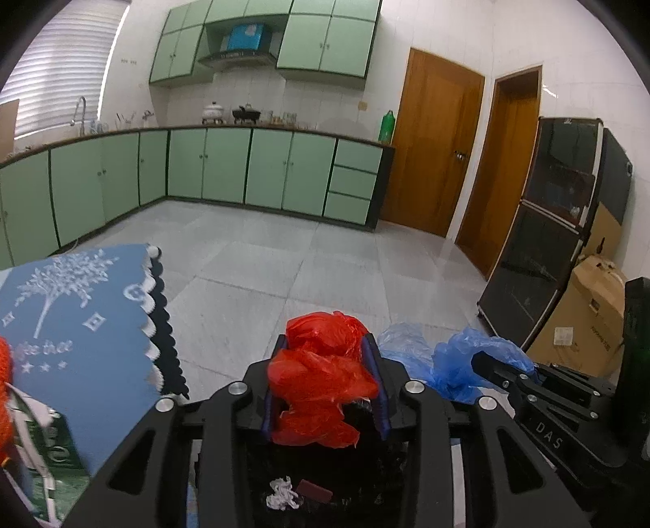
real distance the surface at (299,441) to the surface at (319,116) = 261cm
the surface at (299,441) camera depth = 8cm
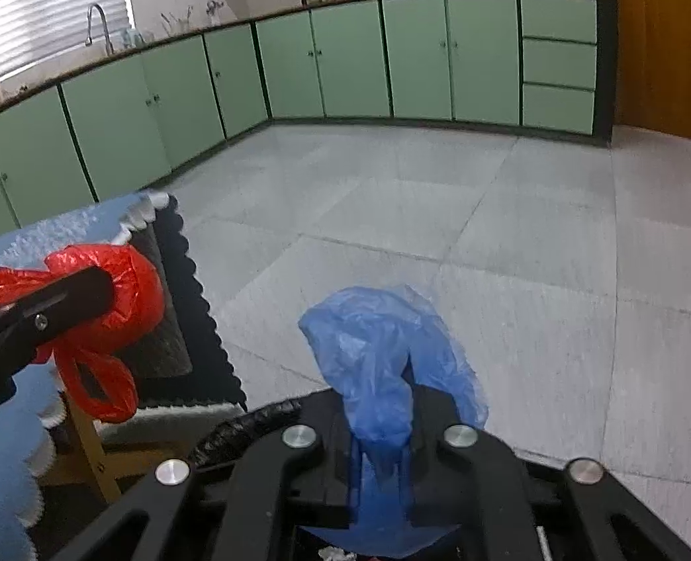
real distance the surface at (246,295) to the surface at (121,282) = 100cm
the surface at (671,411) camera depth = 58cm
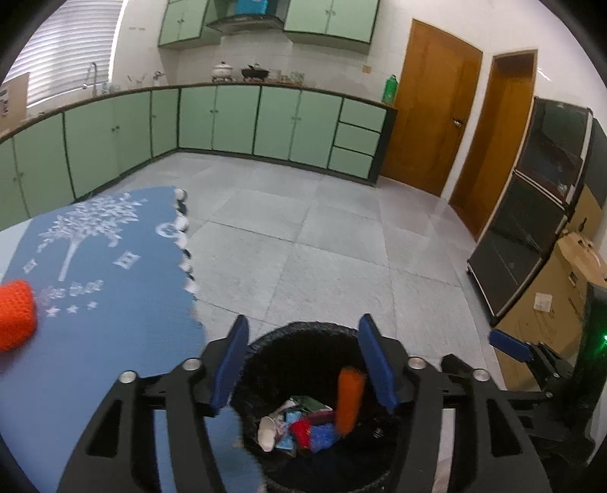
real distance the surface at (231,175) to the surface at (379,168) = 126cm
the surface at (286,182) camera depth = 170cm
